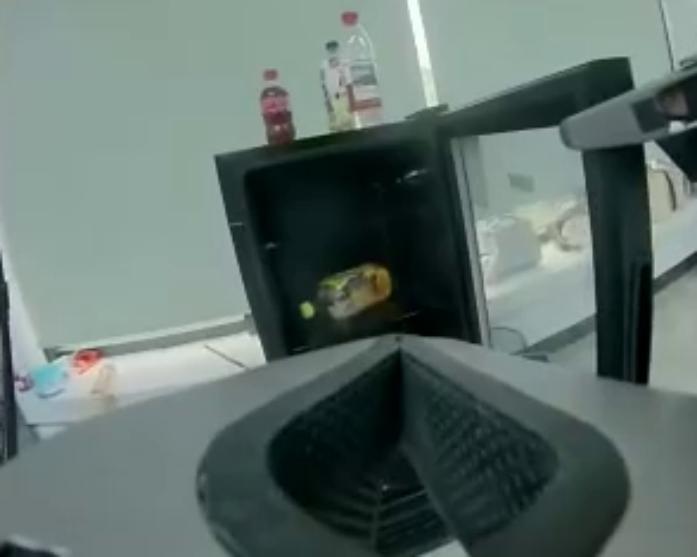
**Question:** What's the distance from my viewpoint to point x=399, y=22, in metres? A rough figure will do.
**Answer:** 1.12 m

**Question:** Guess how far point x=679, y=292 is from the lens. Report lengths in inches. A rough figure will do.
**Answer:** 59 in

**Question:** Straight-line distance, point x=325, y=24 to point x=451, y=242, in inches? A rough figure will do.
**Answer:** 40 in

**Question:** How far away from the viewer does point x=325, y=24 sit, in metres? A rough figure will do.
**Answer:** 1.09 m

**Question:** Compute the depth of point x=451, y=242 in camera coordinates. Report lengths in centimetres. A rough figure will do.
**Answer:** 60 cm

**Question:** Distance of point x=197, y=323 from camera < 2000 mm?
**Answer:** yes

